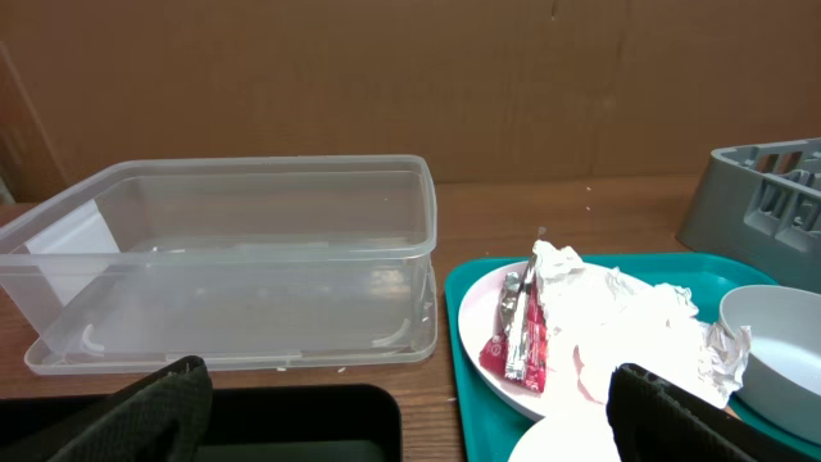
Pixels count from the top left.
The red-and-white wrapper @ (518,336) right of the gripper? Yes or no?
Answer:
Yes.
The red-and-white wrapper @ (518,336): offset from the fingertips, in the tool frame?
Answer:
7.6cm to the right, 12.4cm down and 16.1cm forward.
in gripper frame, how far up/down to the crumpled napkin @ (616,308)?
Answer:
12.6cm down.
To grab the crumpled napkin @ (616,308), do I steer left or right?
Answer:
Right.
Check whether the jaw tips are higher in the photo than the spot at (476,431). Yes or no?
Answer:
Yes.
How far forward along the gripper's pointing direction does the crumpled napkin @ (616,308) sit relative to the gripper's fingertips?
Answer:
~19.8cm.
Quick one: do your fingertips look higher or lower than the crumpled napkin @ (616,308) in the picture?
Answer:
Lower.
